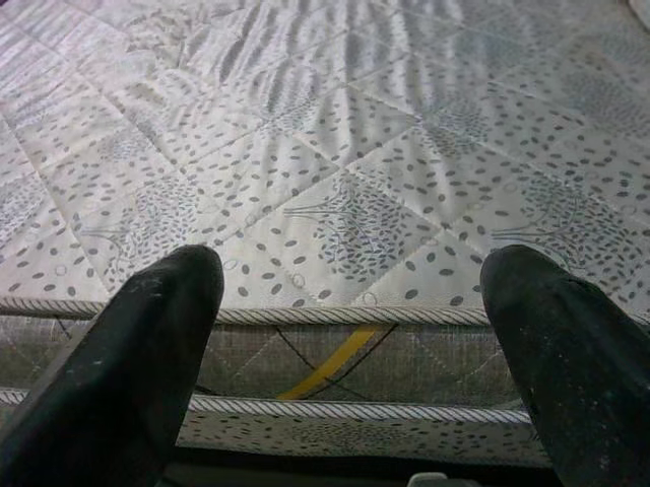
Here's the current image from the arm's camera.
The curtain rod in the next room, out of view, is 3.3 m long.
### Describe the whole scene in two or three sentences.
A pale quilted mattress printed with grey-blue trees and small oval dots fills most of the view. Its side has a greyish band with a yellow stripe and dark lines, edged by twisted-look piping. Two dark gripper fingers reach in from the lower left and lower right.

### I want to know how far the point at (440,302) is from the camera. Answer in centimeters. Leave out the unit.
24.9

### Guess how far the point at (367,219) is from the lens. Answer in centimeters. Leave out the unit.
29.6

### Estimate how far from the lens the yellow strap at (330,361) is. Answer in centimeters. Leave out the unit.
25.5

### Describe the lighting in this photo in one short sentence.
The lighting is rather dim, with a soft sheen on the pale fabric.

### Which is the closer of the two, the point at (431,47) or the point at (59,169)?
point at (59,169)

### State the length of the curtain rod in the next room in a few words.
3.3 m long

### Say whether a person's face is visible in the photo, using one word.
No

